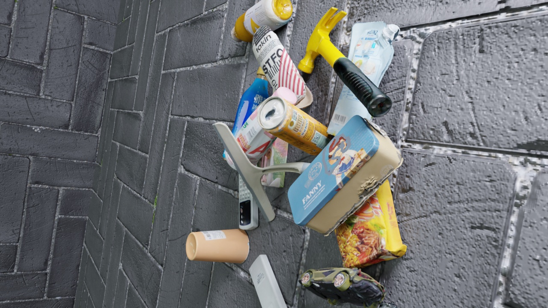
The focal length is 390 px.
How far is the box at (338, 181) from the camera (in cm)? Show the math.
Opposite edges: (385, 132), (297, 225)
Real size ~ 18.4 cm
Apparent size = sqrt((385 - 297)**2 + (225 - 132)**2) = 128 px
Distance from the camera = focal length * real size / apparent size = 390 * 18.4 / 128 = 56.1 cm
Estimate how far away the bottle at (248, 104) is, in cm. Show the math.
Opposite edges: (265, 77), (232, 132)
Real size ~ 14.2 cm
Apparent size = sqrt((265 - 232)**2 + (132 - 77)**2) = 64 px
Distance from the camera = focal length * real size / apparent size = 390 * 14.2 / 64 = 86.5 cm
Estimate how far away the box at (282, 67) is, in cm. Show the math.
Opposite edges: (258, 28), (304, 107)
Real size ~ 17.1 cm
Apparent size = sqrt((304 - 258)**2 + (107 - 28)**2) = 91 px
Distance from the camera = focal length * real size / apparent size = 390 * 17.1 / 91 = 73.3 cm
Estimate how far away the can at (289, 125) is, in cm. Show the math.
Opposite edges: (258, 106), (327, 143)
Real size ~ 13.0 cm
Apparent size = sqrt((327 - 258)**2 + (143 - 106)**2) = 78 px
Distance from the camera = focal length * real size / apparent size = 390 * 13.0 / 78 = 65.0 cm
